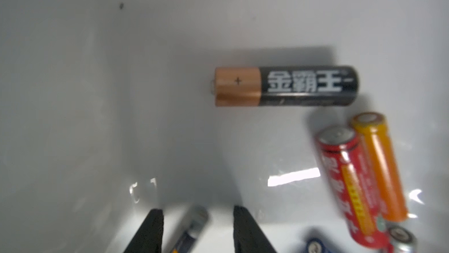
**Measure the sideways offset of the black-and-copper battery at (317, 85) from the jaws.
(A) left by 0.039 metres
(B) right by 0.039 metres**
B

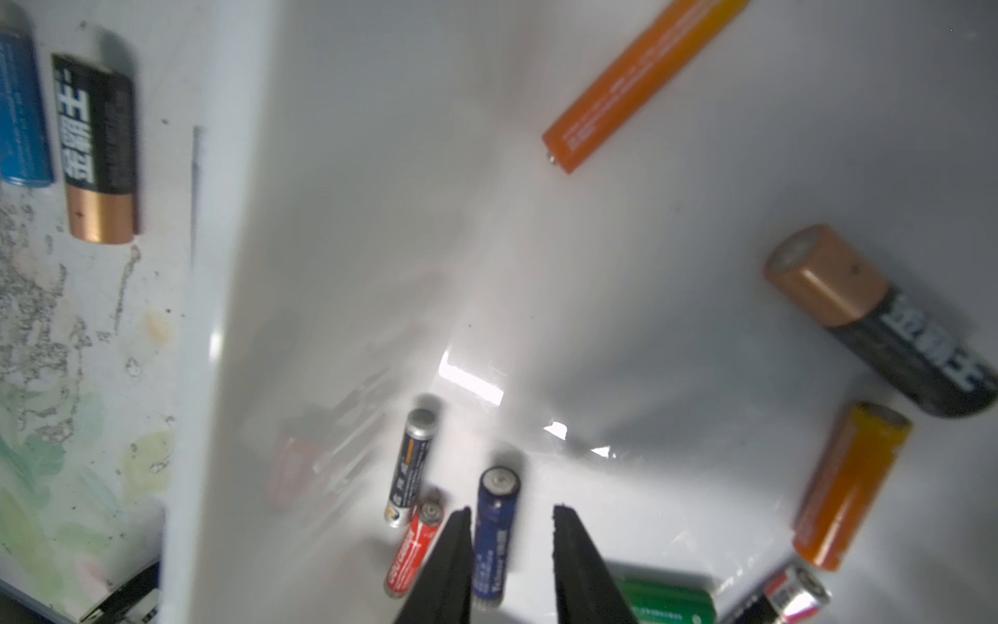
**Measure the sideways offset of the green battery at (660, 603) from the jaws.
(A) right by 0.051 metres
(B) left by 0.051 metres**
A

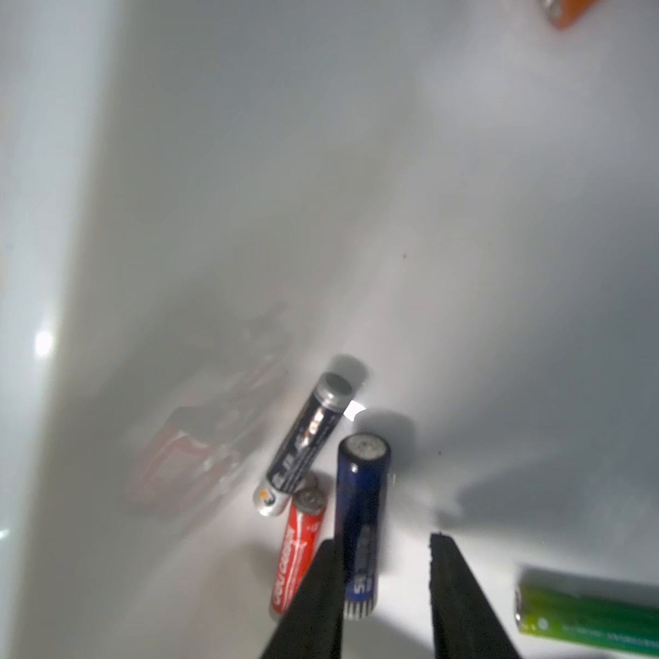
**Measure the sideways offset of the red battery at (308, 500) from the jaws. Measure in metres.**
left by 0.019 metres

